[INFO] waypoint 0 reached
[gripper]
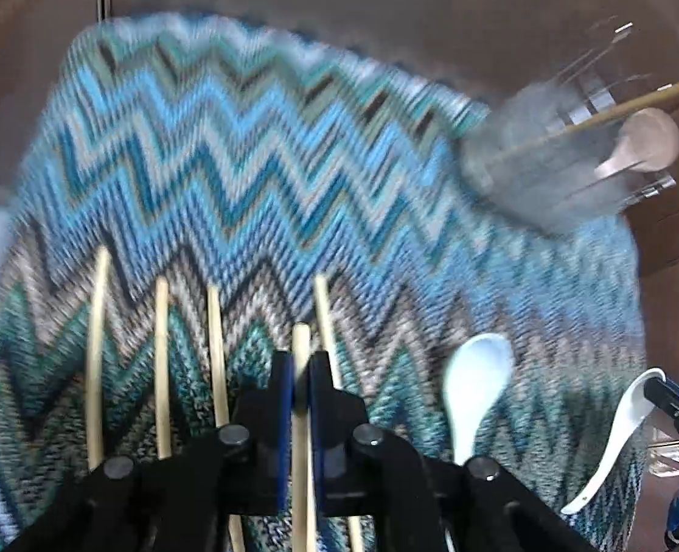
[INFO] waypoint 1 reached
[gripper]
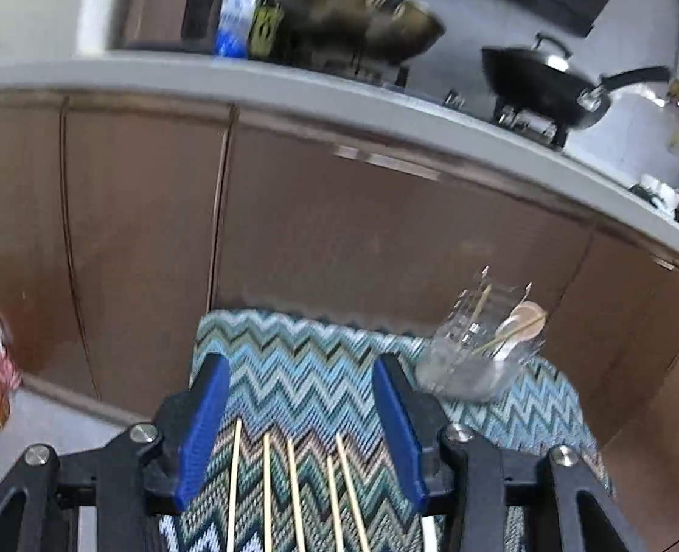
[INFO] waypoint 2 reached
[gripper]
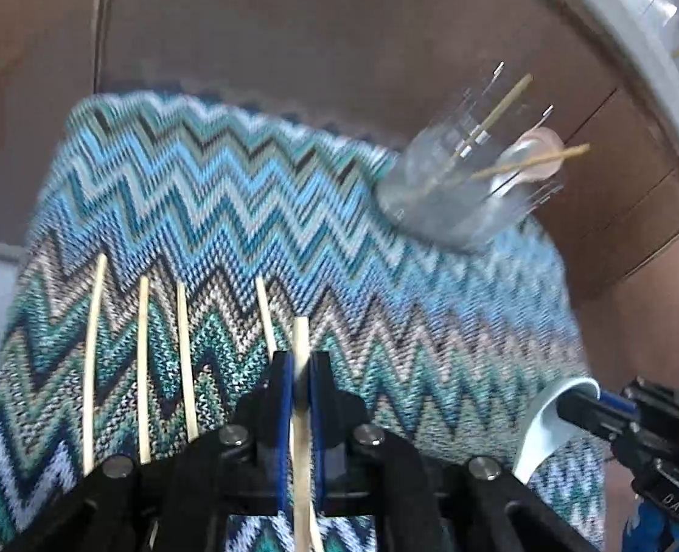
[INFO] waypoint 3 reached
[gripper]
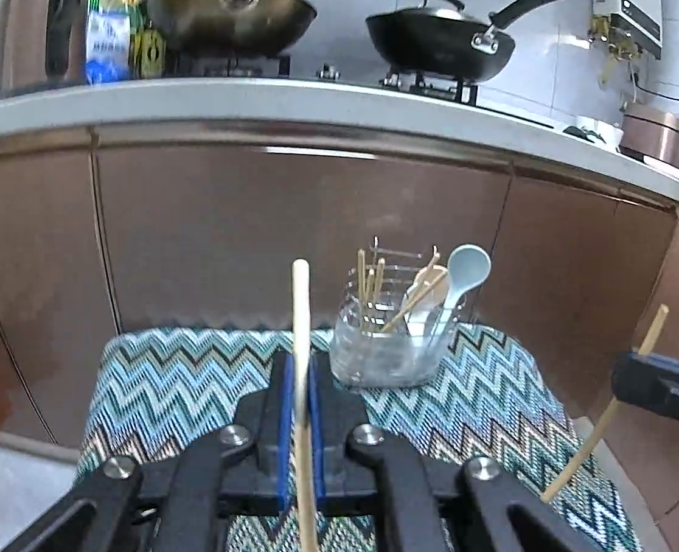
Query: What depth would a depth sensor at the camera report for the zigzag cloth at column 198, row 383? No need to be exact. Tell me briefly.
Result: About 422 mm from the camera.
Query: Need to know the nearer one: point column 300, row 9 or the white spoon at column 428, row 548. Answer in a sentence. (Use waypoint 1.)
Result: That would be the white spoon at column 428, row 548.
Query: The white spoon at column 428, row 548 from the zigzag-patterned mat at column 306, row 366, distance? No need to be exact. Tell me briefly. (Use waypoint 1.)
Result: Just about 281 mm.
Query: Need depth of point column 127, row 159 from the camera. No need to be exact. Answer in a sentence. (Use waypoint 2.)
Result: The camera is 259 mm from point column 127, row 159.
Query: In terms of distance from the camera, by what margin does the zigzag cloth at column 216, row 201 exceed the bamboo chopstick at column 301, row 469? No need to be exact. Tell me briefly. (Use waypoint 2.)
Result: Just about 164 mm.
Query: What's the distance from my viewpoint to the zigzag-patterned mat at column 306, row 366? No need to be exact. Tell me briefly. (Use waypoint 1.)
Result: 487 mm or so.
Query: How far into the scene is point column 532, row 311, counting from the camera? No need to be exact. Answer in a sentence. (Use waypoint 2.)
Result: It's 400 mm away.
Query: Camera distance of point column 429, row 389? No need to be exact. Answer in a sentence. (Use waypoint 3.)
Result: It's 462 mm away.
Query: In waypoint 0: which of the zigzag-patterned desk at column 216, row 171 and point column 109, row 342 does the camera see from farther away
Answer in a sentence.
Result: That would be the zigzag-patterned desk at column 216, row 171.
